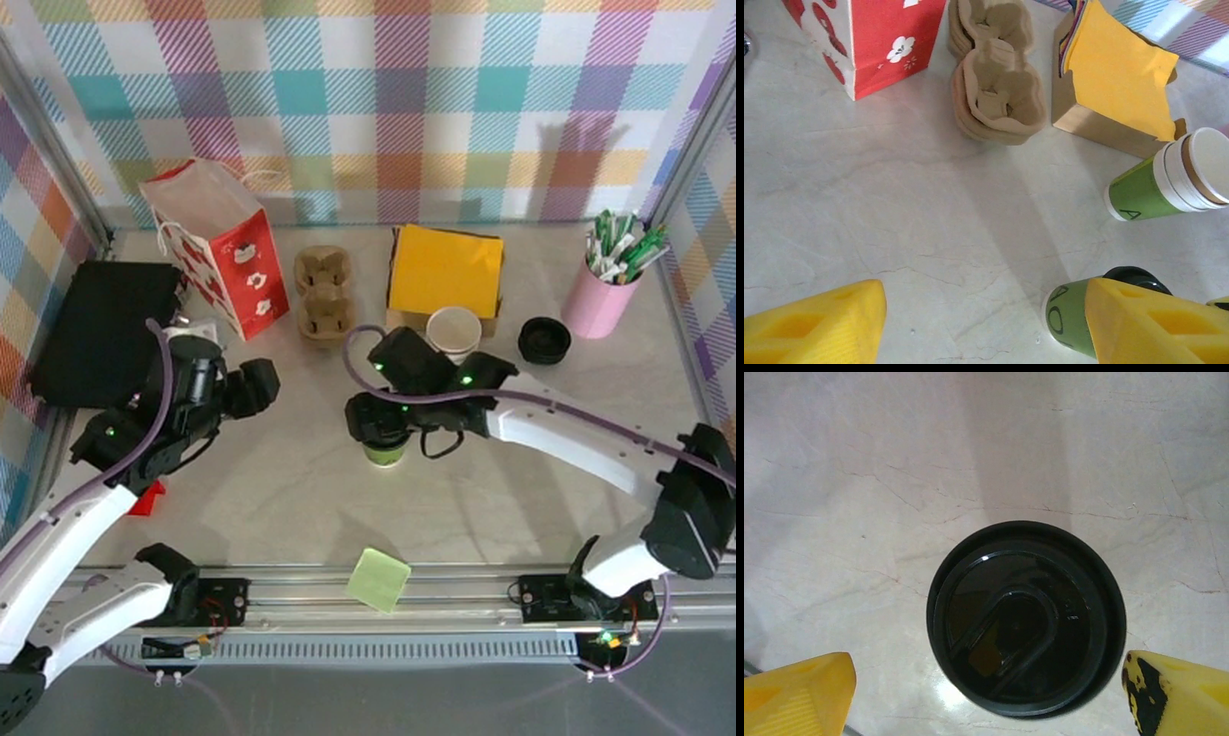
Operator: State whether the glossy black plastic lid at pixel (x=1026, y=618) appears left or right of the gripper.
Robot: Right
Operator: Advance the TCP 1.5 cm along its approach direction: would it remain short of the glossy black plastic lid at pixel (x=1026, y=618)?
Robot: Yes
